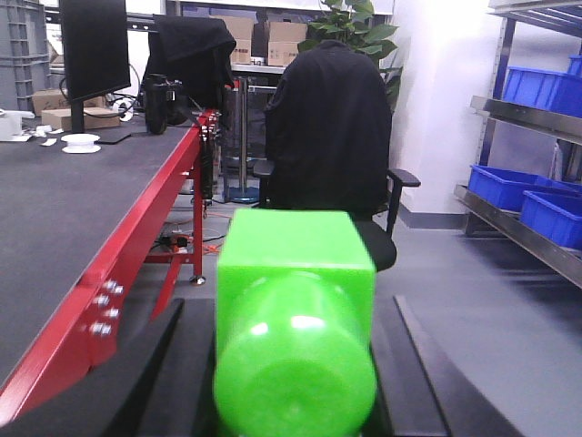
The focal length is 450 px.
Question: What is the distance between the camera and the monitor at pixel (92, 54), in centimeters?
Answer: The camera is 145 centimeters from the monitor at pixel (92, 54).

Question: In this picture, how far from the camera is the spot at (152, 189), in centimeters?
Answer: Depth: 110 centimeters.

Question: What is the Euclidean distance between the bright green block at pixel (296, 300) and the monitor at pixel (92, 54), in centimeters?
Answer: My estimate is 157 centimeters.

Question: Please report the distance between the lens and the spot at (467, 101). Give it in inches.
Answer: Approximately 108 inches.

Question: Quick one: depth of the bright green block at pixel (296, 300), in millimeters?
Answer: I'd say 85 millimeters.

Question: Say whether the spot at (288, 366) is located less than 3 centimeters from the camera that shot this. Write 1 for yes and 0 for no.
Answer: 0

